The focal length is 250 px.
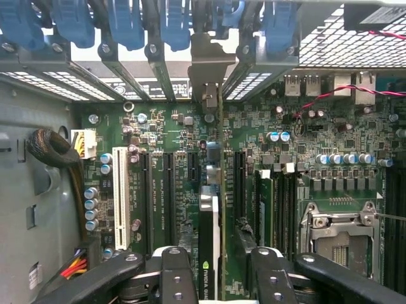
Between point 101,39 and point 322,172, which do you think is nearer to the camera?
point 101,39

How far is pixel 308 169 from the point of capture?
0.742ft

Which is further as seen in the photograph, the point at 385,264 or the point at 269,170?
the point at 385,264

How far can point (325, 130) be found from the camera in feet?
0.739

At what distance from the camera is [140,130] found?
0.714ft

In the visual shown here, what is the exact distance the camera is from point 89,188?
0.213m

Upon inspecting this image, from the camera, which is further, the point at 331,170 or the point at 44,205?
the point at 331,170

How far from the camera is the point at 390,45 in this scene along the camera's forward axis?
143mm

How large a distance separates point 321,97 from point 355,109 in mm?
42

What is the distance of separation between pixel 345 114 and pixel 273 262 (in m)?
0.182

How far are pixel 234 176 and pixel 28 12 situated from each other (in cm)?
17.4

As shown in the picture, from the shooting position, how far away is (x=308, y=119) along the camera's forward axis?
0.222 metres

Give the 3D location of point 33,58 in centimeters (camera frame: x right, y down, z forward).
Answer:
(-7.3, -4.2, 10.6)

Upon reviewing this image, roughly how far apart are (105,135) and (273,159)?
14.9 cm

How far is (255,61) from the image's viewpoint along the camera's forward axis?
0.369 ft

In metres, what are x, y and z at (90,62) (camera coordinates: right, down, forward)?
(-0.051, -0.042, 0.112)

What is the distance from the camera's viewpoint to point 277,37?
0.332 ft
